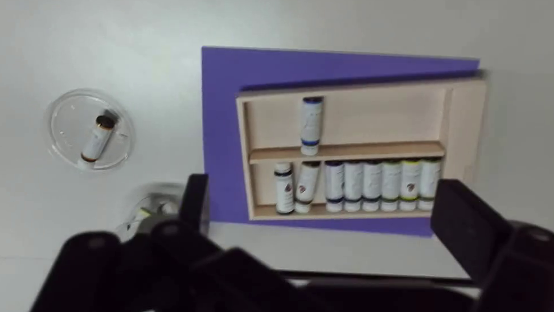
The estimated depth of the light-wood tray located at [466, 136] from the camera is 20.5 in.
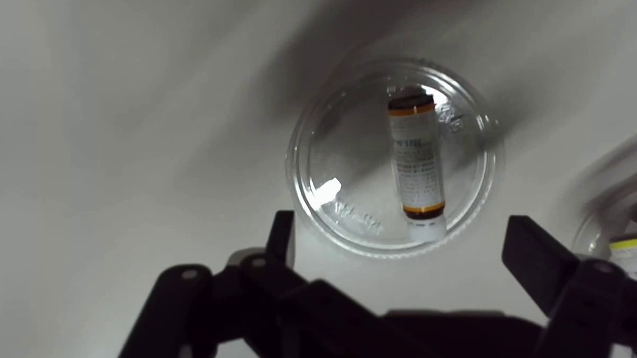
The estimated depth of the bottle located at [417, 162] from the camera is 8.2 in.
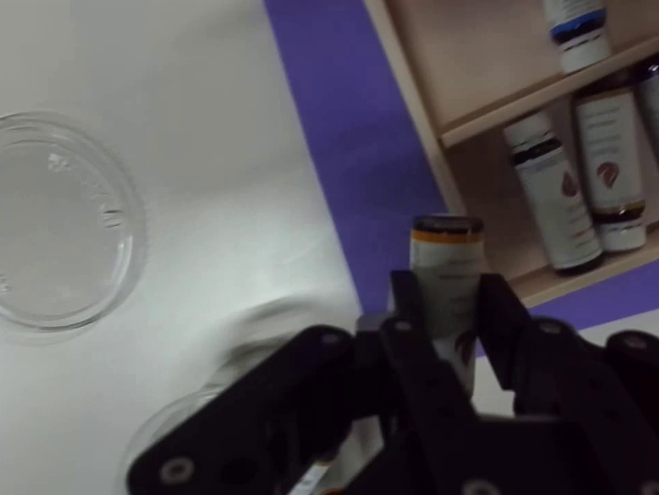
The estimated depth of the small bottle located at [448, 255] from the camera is 6.3 in.
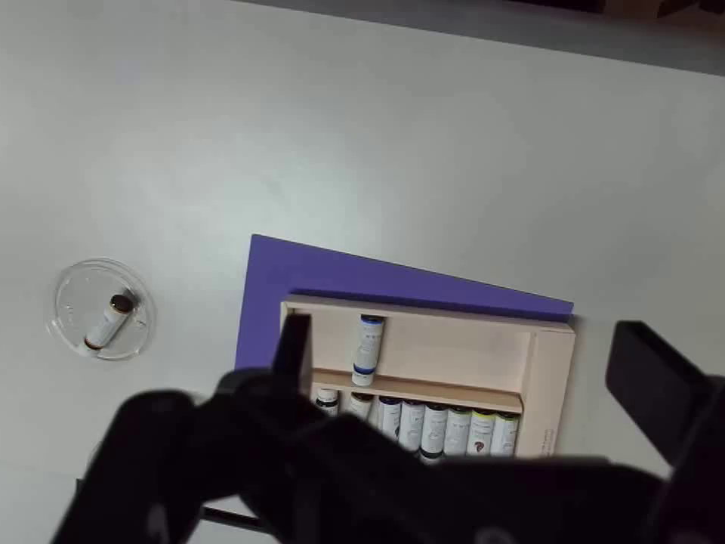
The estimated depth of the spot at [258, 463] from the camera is 4.6 in.
